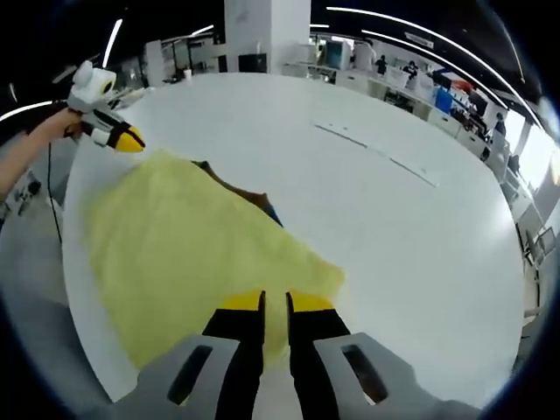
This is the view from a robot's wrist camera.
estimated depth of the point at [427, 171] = 30 cm
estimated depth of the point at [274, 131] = 36 cm
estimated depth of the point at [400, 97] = 298 cm
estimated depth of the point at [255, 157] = 29 cm
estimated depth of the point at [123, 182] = 25 cm
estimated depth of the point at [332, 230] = 20 cm
